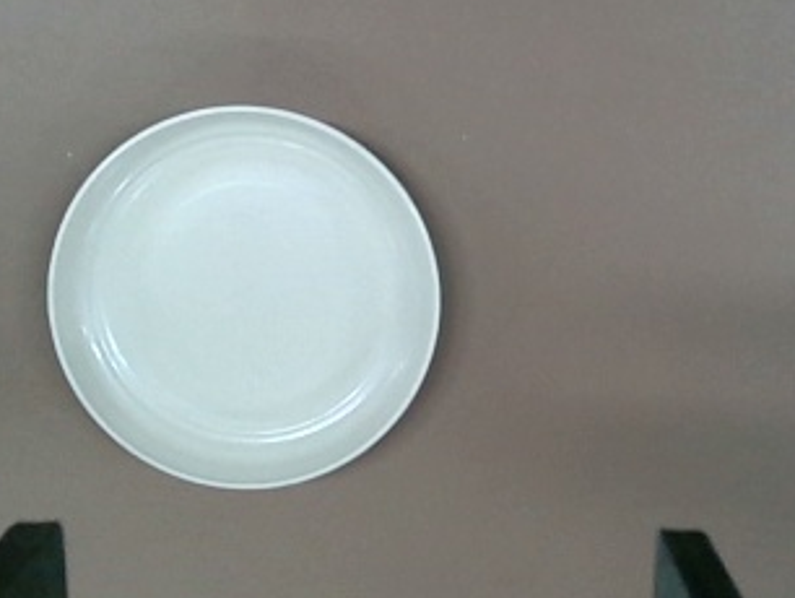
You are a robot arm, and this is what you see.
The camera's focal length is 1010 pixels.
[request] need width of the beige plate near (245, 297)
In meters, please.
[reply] 0.199 meters
